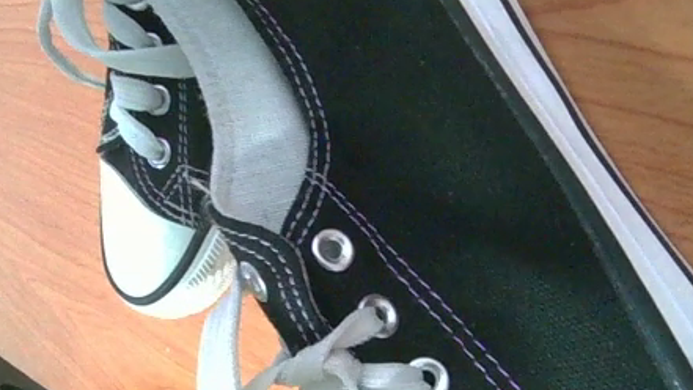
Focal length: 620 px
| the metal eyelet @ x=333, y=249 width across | 1.0 centimetres |
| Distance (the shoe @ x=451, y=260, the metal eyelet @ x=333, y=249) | 2.6 centimetres |
